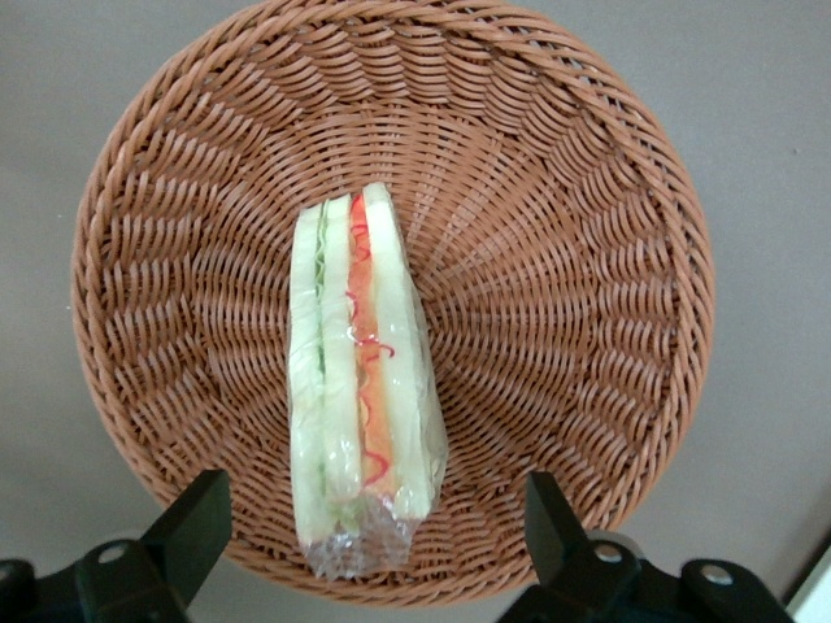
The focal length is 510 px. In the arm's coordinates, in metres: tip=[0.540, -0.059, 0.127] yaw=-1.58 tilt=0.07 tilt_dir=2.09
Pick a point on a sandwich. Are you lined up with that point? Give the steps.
Sandwich: at (357, 390)
Where the gripper would land: (384, 467)
Gap right in the picture: about -0.011 m
Gap up in the picture: about 0.022 m
Picture right, in the arm's axes = (cos(yaw), sin(yaw)) = (cos(-1.58), sin(-1.58)) = (-0.009, -1.000)
Picture up, in the arm's axes = (-sin(yaw), cos(yaw)) = (1.000, -0.009)
Move = gap right * picture right + gap up * picture up = -0.011 * (-0.009, -1.000) + 0.022 * (1.000, -0.009) = (0.022, 0.011) m
Goal = tip + move = (0.540, -0.059) + (0.022, 0.011) = (0.562, -0.048) m
Distance to move = sqrt(0.022^2 + 0.011^2) = 0.025 m
Lined up (within 0.02 m)? 0.025 >= 0.02, so no
